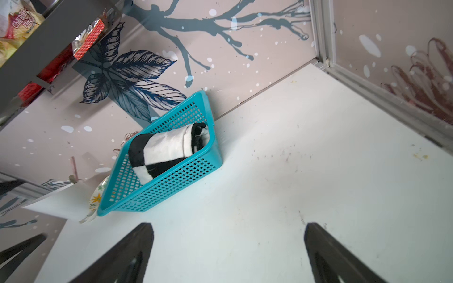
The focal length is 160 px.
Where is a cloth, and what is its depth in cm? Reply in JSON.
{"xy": [158, 150], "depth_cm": 42.5}
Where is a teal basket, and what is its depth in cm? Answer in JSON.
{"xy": [137, 196], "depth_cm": 40.1}
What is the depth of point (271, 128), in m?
0.41
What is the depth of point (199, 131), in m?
0.43
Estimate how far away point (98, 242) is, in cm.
46.7
